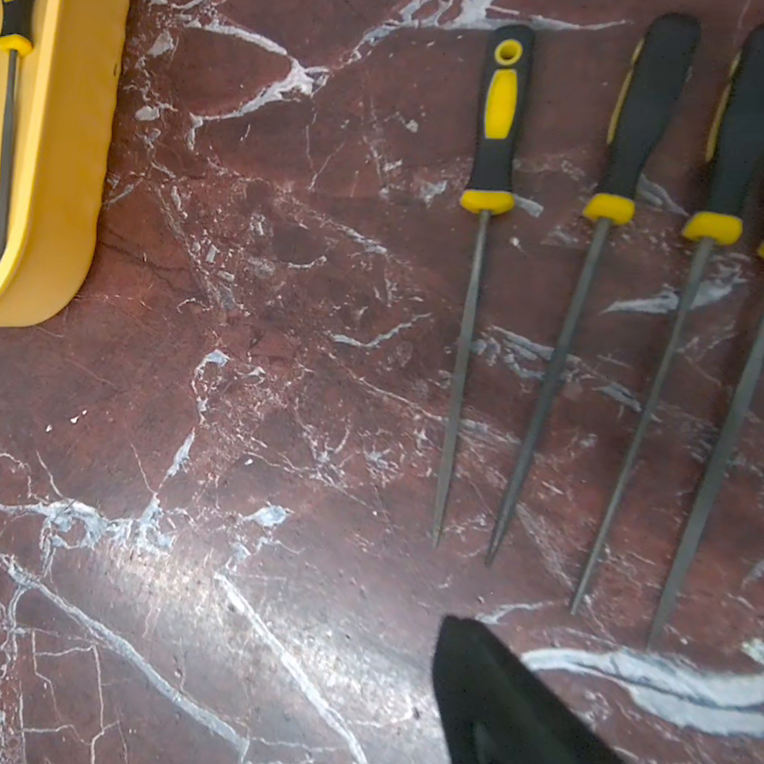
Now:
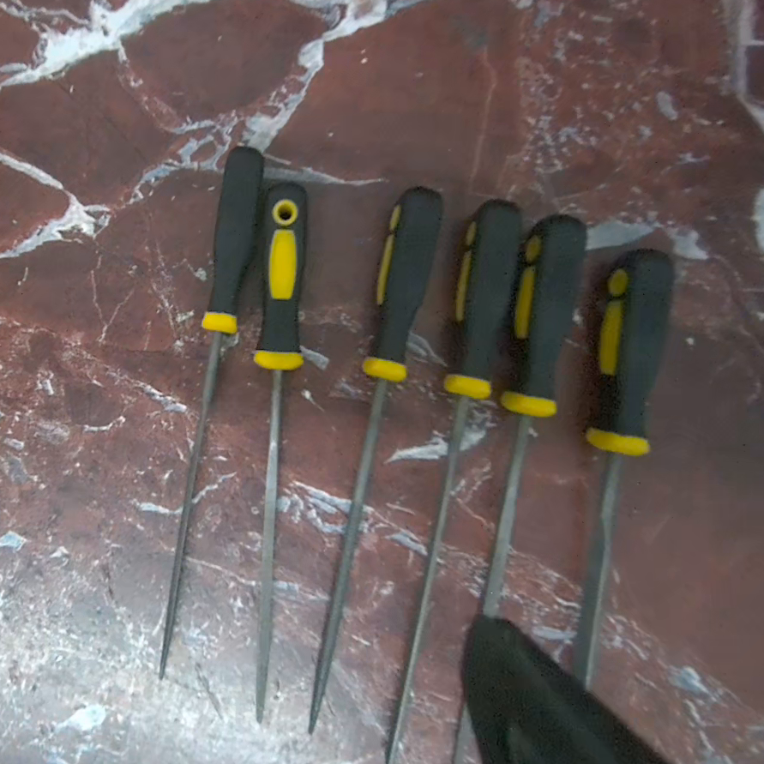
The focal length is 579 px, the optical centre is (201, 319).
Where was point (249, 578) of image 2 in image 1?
[435, 413]
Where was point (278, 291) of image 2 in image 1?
[492, 131]
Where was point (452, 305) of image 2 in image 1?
[702, 145]
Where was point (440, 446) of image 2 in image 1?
[669, 300]
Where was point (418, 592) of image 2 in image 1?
[624, 447]
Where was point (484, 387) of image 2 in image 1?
[732, 225]
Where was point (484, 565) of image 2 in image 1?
[712, 429]
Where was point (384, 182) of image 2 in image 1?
[628, 23]
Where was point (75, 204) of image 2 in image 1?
[296, 67]
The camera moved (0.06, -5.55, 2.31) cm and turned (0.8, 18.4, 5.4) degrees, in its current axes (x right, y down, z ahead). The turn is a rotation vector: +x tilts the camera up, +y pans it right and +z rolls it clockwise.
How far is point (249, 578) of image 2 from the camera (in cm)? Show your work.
Match in image 1: (435, 413)
Lens distortion: small, but non-square pixels can throw off triangulation
Estimated depth ≈ 20.5 cm
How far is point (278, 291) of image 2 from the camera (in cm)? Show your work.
Match in image 1: (492, 131)
Lens distortion: small, but non-square pixels can throw off triangulation
Estimated depth ≈ 20.1 cm
